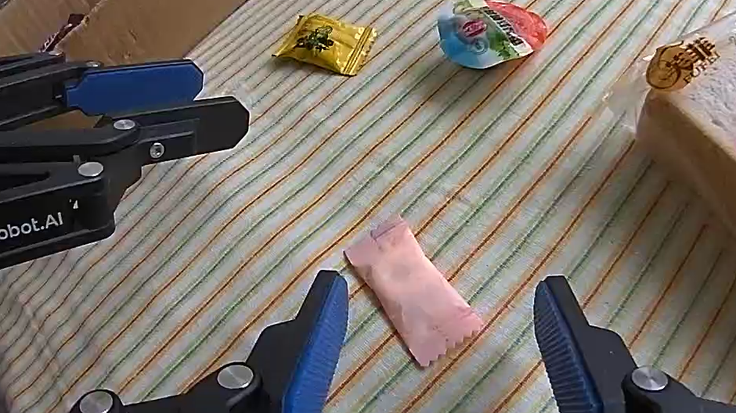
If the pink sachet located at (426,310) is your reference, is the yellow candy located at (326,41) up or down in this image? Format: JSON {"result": "up"}
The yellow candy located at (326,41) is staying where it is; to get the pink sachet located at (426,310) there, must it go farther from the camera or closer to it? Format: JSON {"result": "farther"}
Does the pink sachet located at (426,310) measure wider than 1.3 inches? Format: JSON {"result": false}
